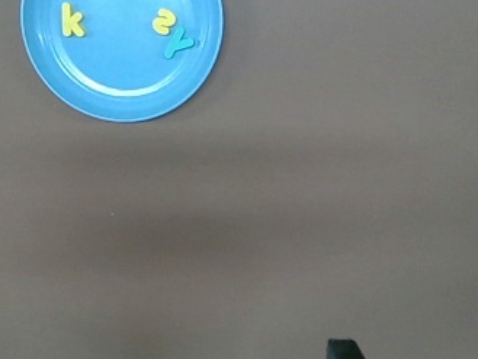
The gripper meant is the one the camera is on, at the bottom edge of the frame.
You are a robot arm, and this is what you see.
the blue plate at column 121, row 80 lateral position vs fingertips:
Left by 2.7 inches.
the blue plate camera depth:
22.8 inches.
